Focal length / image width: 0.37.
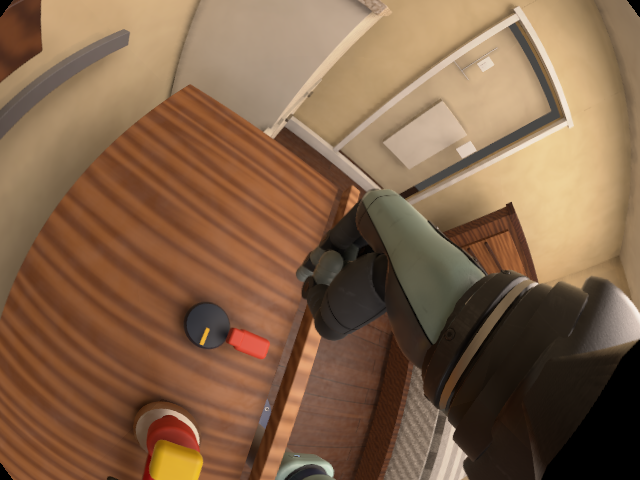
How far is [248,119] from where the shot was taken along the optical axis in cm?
81.2

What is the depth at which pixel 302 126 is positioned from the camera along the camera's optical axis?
1.95 m

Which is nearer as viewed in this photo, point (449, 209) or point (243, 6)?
point (243, 6)

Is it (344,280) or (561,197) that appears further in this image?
(561,197)

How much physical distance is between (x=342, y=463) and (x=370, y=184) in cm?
253.4

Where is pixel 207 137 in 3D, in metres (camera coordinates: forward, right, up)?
(0.438, -0.245, 0.223)

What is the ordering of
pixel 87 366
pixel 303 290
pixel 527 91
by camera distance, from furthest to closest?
pixel 527 91
pixel 87 366
pixel 303 290

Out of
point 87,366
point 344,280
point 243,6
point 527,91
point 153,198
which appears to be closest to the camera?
point 344,280

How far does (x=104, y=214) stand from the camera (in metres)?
0.28

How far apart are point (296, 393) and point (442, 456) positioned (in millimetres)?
1674

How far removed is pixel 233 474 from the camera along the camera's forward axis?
246 mm

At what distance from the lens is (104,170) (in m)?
0.29

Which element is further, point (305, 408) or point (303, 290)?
point (305, 408)

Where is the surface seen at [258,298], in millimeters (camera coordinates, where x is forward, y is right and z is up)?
(406, -111, -106)

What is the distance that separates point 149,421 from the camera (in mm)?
200

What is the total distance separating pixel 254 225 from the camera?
44.8cm

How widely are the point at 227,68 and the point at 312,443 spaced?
209.4cm

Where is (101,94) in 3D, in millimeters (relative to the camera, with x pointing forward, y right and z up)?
(371, -634, 422)

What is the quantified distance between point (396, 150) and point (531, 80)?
149.1 centimetres

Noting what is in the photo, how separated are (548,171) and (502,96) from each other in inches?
34.89

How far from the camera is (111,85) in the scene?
0.39m

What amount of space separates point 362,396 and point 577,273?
4.01 metres

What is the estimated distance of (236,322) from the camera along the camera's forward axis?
36.7 centimetres
